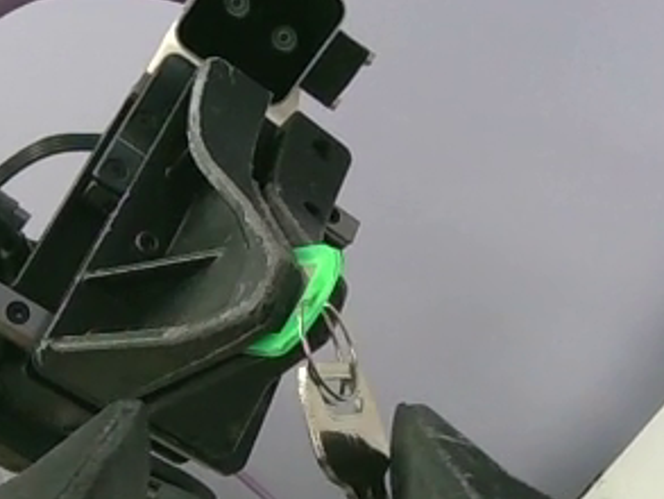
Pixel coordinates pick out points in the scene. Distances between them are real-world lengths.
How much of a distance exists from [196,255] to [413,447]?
0.077 m

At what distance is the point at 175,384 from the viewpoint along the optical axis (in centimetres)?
18.4

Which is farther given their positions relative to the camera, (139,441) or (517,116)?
(517,116)

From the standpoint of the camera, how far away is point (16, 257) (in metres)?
0.290

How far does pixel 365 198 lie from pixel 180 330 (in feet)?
1.908

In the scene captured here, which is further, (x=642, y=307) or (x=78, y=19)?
(x=642, y=307)

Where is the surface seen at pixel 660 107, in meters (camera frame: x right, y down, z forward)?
(0.268, -0.115, 0.752)

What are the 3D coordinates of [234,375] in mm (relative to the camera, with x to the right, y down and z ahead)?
(-19, 25, 173)

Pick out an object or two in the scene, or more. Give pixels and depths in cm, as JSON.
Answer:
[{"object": "small light-green plastic key tag", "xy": [311, 307], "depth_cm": 15.0}]

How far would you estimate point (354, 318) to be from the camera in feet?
2.517

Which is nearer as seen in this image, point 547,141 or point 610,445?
point 547,141

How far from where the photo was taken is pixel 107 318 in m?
0.210

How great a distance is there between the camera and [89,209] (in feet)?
0.787

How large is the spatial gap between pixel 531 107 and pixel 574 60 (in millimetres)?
49

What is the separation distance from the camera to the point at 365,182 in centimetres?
74.1

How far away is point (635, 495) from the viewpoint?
72.1cm

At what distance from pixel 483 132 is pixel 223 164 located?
557mm

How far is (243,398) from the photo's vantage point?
0.625 feet
